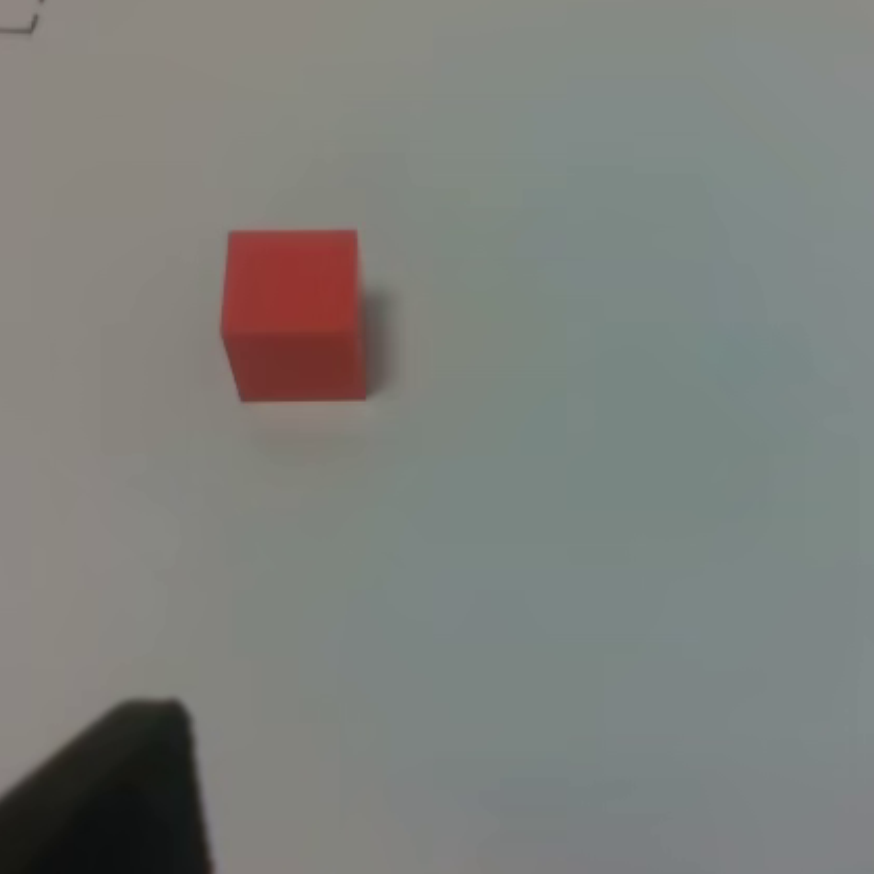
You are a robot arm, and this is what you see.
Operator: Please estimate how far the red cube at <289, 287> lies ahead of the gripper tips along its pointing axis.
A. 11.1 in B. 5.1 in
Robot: A. 11.1 in
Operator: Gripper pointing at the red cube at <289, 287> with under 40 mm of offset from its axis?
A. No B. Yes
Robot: A. No
